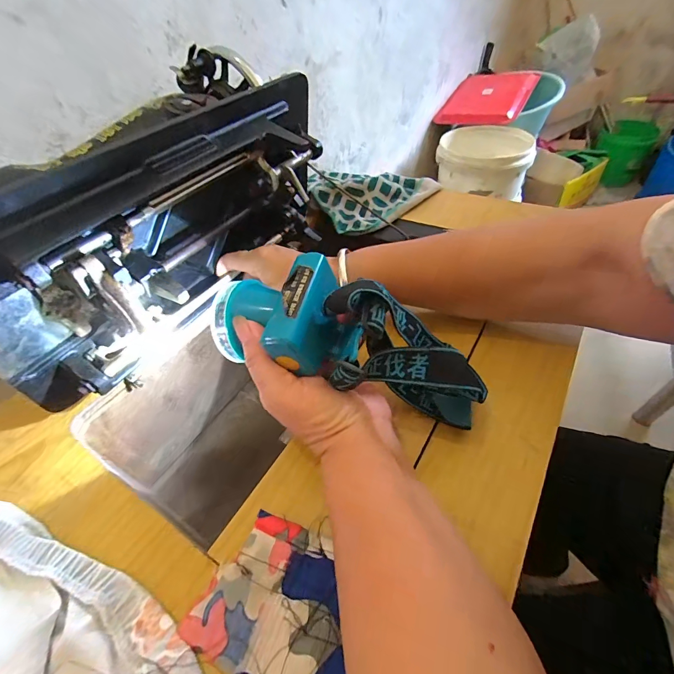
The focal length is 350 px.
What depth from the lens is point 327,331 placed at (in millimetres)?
202

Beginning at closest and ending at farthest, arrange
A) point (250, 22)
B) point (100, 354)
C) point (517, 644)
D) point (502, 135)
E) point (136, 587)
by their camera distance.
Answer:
point (517, 644) → point (136, 587) → point (100, 354) → point (250, 22) → point (502, 135)

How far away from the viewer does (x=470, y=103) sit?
131.6 centimetres

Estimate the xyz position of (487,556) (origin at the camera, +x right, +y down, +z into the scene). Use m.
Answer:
(0.086, 0.126, 0.202)

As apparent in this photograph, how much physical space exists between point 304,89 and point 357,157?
0.65 meters

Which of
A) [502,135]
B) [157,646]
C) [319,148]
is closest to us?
[157,646]

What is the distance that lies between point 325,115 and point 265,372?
0.81m

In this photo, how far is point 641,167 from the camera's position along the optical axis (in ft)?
6.24

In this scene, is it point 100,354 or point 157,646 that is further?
point 100,354

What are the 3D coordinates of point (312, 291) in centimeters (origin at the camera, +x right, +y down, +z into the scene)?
(-1.4, -2.7, 21.1)

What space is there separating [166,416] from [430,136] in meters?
1.34

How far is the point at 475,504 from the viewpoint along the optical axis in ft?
0.75

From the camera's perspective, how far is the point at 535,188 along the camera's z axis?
167.8 cm

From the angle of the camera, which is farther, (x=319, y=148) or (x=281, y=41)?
(x=281, y=41)

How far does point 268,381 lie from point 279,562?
0.368 ft

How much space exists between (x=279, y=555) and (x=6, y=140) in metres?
0.49

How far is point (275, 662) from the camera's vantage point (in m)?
0.18

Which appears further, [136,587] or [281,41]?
[281,41]

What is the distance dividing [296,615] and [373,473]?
92mm

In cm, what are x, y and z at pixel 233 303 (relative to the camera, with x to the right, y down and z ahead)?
(-6.8, -2.2, 23.0)

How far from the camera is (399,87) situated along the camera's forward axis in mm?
1074

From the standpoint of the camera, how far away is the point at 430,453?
0.25m

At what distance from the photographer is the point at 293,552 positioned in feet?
0.71
